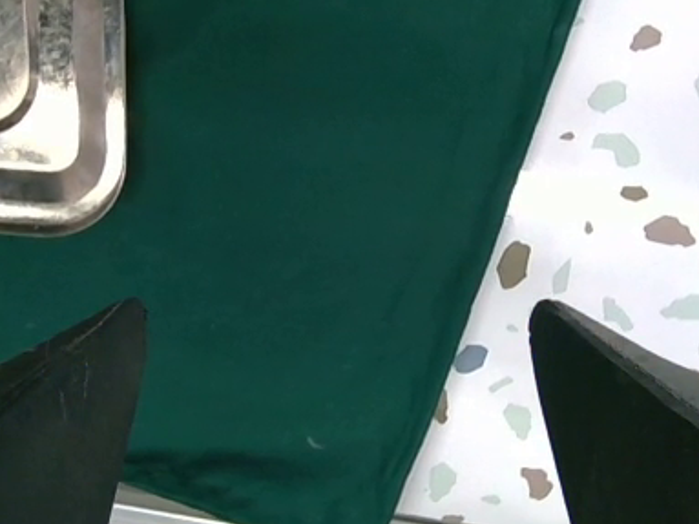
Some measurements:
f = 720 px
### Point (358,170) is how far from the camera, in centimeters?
around 27.4 centimeters

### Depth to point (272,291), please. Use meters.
around 0.294 meters

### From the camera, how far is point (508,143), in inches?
around 10.6 inches

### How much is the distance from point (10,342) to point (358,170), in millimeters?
around 165 millimeters

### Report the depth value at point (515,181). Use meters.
around 0.275 meters

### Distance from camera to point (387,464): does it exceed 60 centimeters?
no

